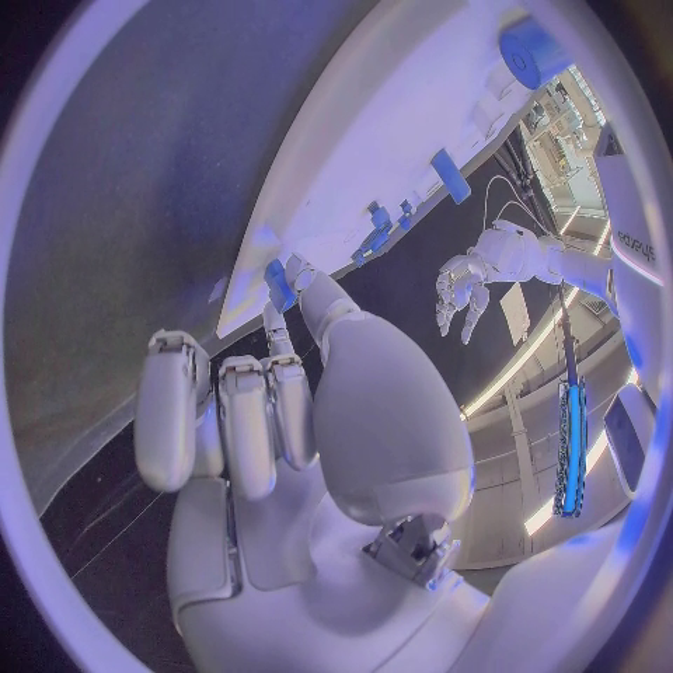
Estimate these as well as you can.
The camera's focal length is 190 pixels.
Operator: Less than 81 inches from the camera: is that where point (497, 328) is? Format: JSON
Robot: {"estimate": true}
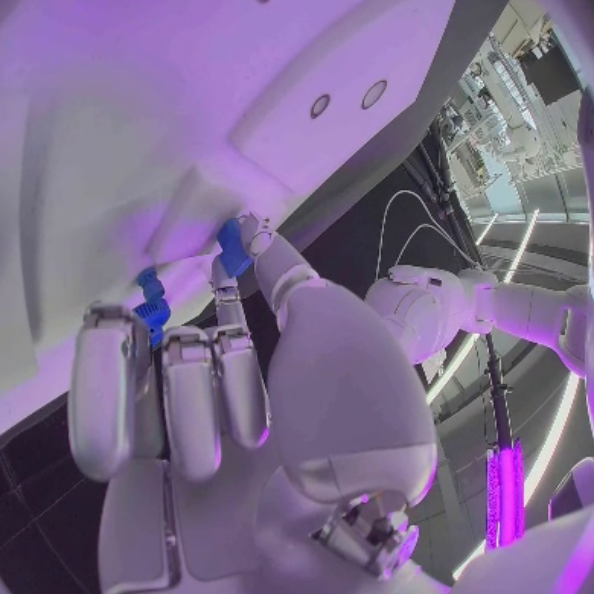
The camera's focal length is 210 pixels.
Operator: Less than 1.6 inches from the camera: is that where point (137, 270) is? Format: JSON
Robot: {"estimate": false}
